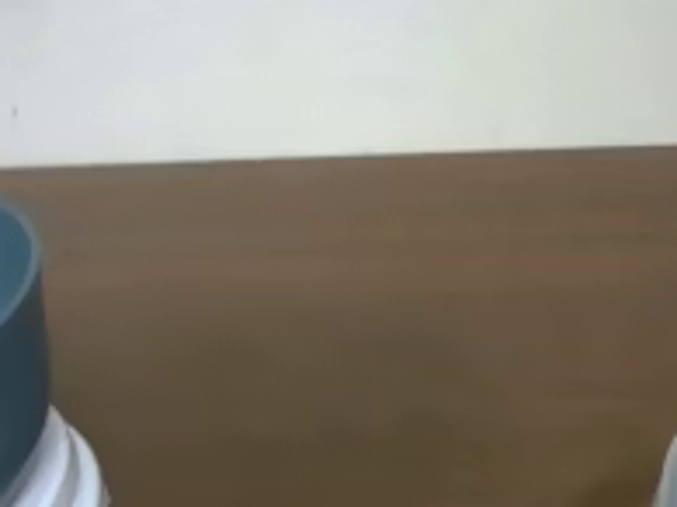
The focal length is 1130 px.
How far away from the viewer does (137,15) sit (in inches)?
25.47

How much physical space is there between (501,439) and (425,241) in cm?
16.5

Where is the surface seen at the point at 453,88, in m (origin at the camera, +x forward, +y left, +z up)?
(0.622, -0.064, 0.090)

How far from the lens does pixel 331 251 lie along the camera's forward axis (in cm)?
55.5

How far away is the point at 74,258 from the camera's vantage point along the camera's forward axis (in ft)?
1.939

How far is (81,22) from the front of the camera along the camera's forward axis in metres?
0.657

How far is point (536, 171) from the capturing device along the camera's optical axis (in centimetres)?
60.1

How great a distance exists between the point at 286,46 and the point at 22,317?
1.097ft

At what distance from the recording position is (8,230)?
0.377 metres

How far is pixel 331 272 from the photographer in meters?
0.537

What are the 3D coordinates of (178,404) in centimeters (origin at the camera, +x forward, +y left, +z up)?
(46.1, 5.8, -5.8)

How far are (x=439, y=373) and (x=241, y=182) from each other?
0.232 m

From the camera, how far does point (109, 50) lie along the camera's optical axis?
661mm

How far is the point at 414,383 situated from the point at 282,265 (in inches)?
5.09

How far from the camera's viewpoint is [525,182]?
23.22 inches

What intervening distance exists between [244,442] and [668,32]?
312 mm

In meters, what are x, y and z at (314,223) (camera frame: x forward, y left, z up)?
(0.586, 0.009, 0.015)
